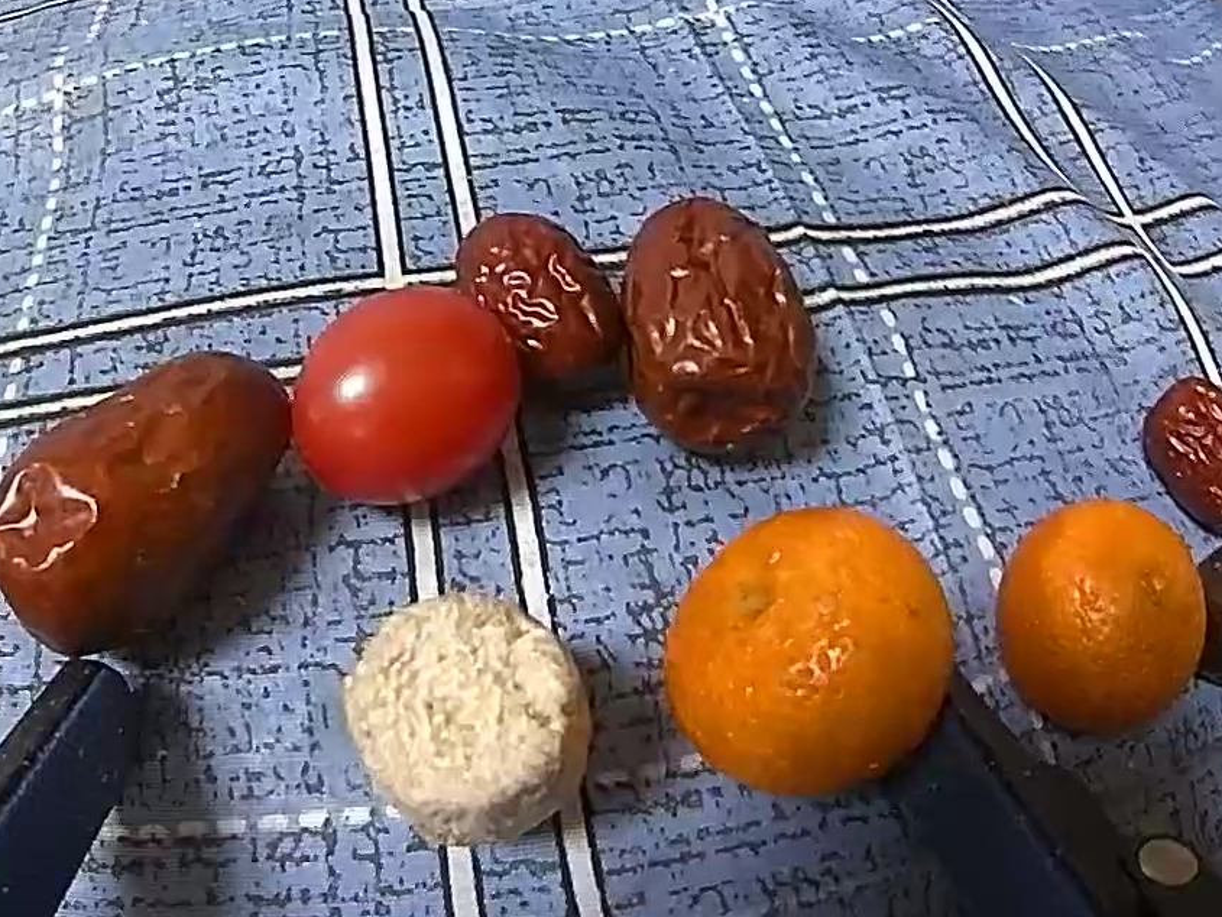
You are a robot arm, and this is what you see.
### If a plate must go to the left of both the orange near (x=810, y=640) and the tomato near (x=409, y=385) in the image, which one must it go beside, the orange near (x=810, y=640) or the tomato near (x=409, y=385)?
the tomato

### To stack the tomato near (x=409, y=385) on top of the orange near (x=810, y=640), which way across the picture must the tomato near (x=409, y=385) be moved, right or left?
right

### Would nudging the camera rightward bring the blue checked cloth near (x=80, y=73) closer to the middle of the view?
no

